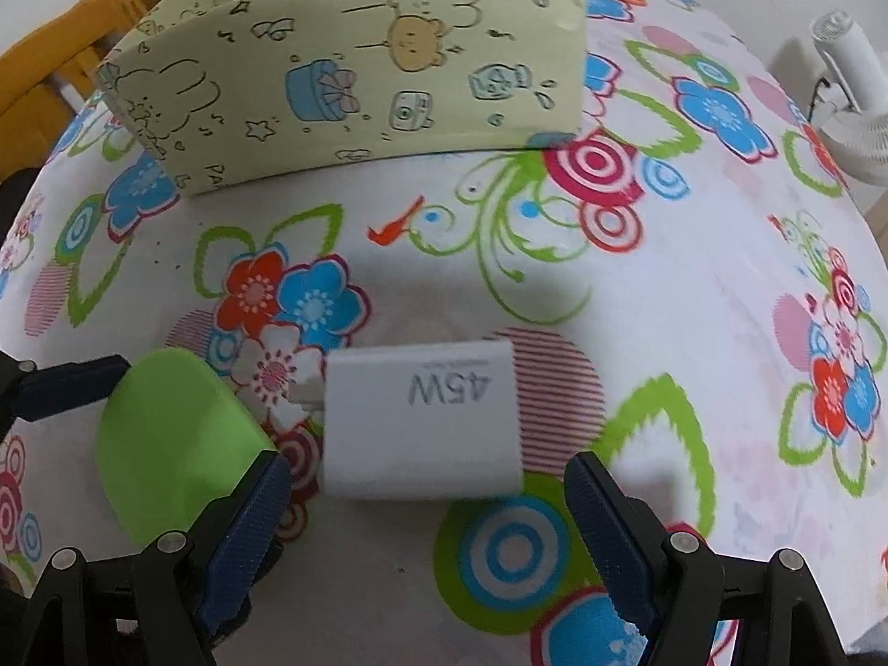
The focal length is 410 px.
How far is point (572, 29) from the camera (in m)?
0.109
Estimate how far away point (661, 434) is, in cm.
12.9
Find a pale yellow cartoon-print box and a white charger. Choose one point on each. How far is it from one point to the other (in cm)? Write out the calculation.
Pale yellow cartoon-print box: at (405, 29), depth ≈ 11.2 cm
White charger: at (420, 423), depth ≈ 11.4 cm
Difference across the image ≈ 13.2 cm
Depth difference = 11.4 − 11.2 = 0.2 cm
Total distance = √(difference across the image² + depth difference²) = √(13.2² + 0.2²) = 13.2 cm
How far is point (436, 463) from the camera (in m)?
0.110
